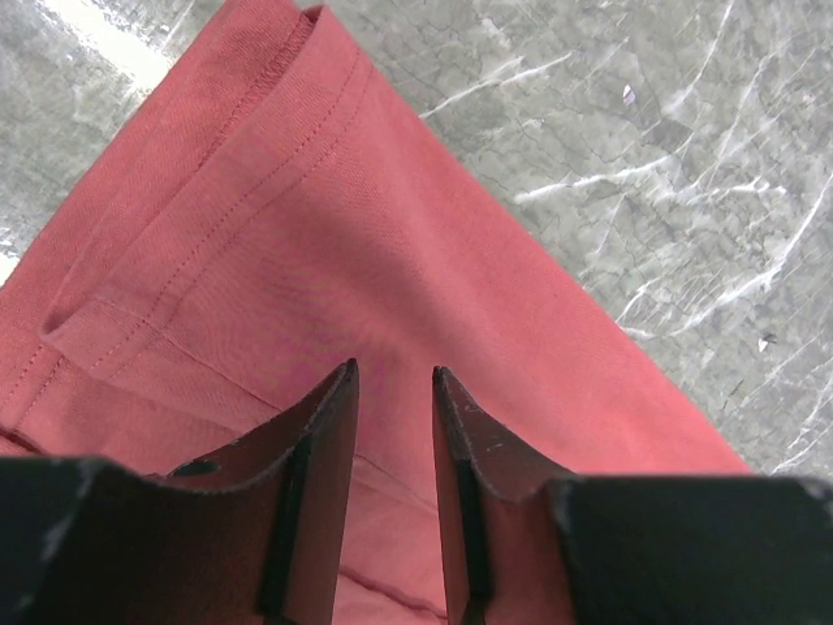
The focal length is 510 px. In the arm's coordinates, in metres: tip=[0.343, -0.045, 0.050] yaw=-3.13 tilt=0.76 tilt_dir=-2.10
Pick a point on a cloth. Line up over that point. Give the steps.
Cloth: pixel (276, 227)
Going straight down, the gripper lands at: (360, 348)
Gap right in the image ≈ -0.028 m
Gap up in the image ≈ 0.042 m
Image right, in the arm's axes = (cos(yaw), sin(yaw)) = (cos(-3.13), sin(-3.13)) = (-1.000, -0.012)
Image up, in the arm's axes = (-sin(yaw), cos(yaw)) = (0.012, -1.000)
Move = gap right · image right + gap up · image up = -0.028 · (-1.000, -0.012) + 0.042 · (0.012, -1.000) = (0.029, -0.042) m
Goal = tip + move = (0.343, -0.045) + (0.029, -0.042) = (0.372, -0.087) m
Length of the move = √(0.029² + (-0.042)²) = 0.051 m
Lined up already (within 0.02 m)? 0.051 ≥ 0.02, so no
